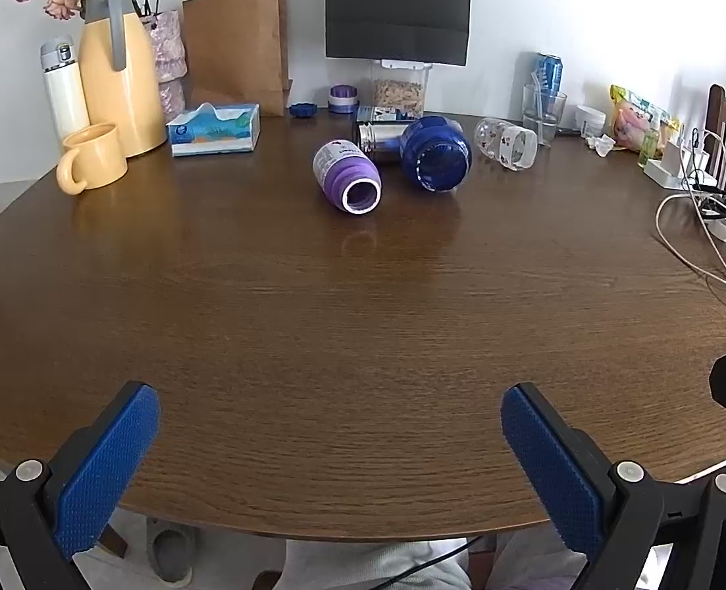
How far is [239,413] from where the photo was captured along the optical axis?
0.823ft

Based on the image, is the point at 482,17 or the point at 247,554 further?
the point at 247,554

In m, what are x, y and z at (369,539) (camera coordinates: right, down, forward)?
(0.006, 0.137, 0.197)

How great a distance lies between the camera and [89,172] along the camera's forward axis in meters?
0.469

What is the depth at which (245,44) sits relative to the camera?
0.640 m

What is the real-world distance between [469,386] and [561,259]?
0.701 ft

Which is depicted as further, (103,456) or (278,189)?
(278,189)

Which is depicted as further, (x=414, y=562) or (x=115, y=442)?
(x=414, y=562)

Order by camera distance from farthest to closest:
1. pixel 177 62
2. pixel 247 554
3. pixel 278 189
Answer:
pixel 247 554
pixel 177 62
pixel 278 189

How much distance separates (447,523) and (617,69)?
991 millimetres

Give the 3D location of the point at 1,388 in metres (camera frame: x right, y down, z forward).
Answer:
(-0.293, 0.085, 0.228)

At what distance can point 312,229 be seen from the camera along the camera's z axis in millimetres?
419

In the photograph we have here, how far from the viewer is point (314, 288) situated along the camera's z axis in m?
0.350

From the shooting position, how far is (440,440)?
0.801 ft

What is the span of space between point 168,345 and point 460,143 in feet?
1.258

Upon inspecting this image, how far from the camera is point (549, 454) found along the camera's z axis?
8.3 cm

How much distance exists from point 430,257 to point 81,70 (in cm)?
60.0

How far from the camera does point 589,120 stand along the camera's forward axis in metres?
0.737

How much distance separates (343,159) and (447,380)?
257 mm

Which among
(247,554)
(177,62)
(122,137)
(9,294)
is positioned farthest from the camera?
(247,554)

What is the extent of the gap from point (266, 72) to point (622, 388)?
75.3 centimetres

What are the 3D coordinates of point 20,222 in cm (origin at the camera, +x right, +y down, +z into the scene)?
(-48.4, -9.6, 41.8)

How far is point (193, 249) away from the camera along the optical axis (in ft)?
1.258
